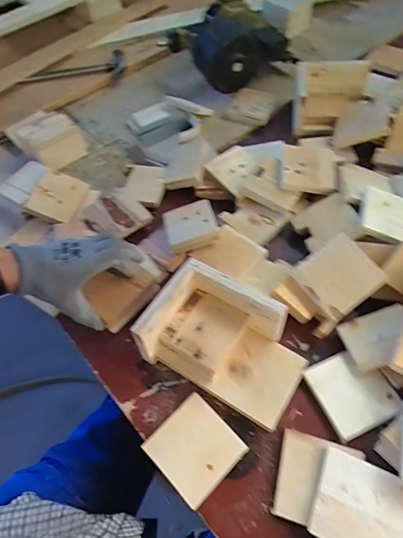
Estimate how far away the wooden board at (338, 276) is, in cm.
52.1
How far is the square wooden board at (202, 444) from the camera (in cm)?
45.3
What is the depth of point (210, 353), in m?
0.441
